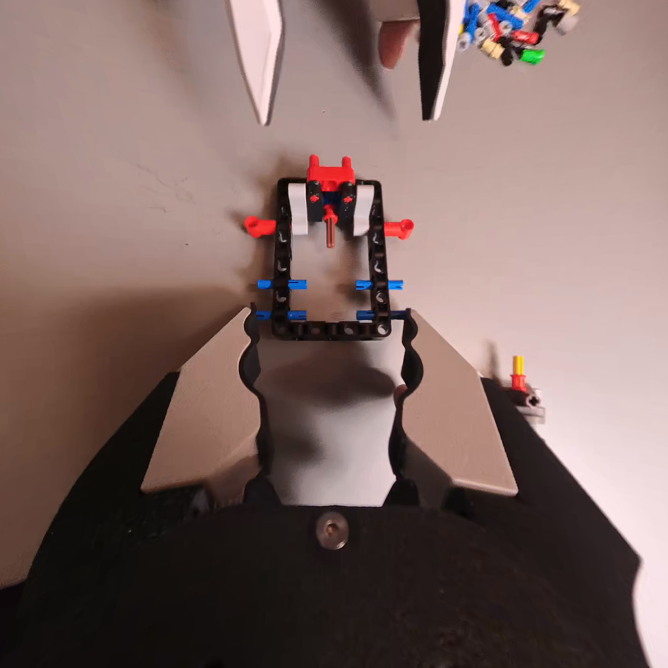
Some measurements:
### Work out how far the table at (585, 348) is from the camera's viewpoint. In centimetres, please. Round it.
17 cm

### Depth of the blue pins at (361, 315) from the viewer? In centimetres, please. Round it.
13 cm

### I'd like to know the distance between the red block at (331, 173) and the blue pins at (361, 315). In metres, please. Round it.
0.07 m

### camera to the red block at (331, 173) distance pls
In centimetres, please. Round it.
13 cm

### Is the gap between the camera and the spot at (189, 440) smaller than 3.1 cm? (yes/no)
no

